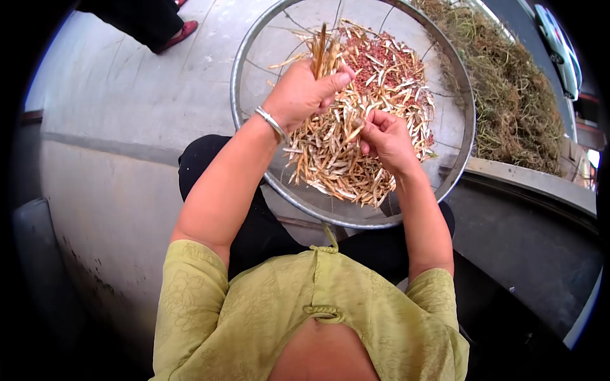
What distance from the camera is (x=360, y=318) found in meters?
0.196

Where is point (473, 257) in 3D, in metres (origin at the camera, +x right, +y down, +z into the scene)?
(0.649, 0.257, 0.571)

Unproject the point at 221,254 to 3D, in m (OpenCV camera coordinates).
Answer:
(-0.134, 0.088, 0.256)

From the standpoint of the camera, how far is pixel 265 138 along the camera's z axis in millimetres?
204

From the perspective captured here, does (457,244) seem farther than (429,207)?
Yes

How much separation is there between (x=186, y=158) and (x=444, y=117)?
1.064m

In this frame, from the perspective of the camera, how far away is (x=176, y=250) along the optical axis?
0.199 metres

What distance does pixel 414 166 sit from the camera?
0.851ft

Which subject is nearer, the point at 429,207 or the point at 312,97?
the point at 312,97

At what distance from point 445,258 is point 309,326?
0.850 ft

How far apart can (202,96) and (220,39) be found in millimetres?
261

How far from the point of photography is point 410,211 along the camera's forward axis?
288mm

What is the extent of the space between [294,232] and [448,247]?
64.4 centimetres

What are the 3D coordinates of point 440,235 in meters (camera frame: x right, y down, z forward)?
(0.212, 0.068, 0.274)

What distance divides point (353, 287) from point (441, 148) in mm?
871

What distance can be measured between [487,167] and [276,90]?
82.6cm

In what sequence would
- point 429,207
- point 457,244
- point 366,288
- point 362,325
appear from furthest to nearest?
point 457,244 → point 429,207 → point 366,288 → point 362,325

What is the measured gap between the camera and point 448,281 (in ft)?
0.797

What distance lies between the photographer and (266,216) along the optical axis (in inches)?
14.64

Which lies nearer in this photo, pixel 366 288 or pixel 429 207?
pixel 366 288

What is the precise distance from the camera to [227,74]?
59.1cm

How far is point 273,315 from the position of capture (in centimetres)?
16.4

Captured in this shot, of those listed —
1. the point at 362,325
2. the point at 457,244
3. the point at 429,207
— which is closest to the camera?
the point at 362,325
